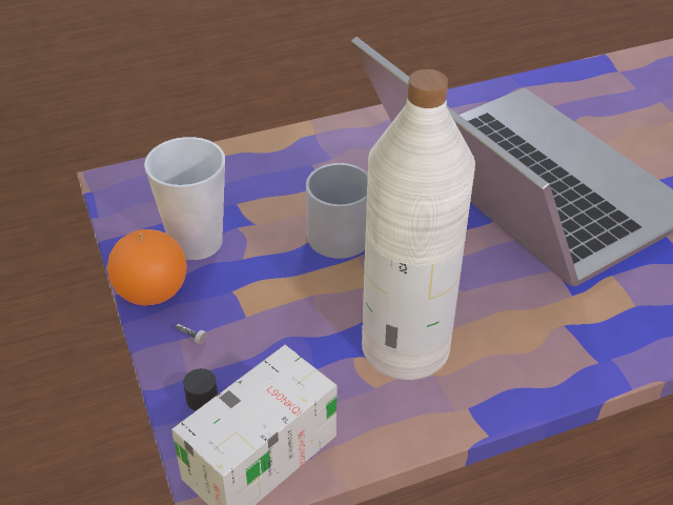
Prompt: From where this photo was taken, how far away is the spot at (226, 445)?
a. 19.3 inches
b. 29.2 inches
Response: b.

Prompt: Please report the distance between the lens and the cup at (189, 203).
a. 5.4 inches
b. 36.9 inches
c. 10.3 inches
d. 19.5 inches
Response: b.

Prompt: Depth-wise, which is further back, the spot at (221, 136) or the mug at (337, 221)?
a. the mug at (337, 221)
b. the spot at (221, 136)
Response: b.

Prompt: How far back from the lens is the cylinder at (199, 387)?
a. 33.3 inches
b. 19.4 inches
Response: a.

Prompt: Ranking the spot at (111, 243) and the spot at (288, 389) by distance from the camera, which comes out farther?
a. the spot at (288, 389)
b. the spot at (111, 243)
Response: b.

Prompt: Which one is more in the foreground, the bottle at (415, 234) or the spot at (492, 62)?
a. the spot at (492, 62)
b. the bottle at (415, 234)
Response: b.

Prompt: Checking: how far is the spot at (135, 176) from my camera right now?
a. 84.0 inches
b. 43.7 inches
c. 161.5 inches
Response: b.

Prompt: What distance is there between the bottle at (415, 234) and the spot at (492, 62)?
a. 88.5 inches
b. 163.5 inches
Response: a.

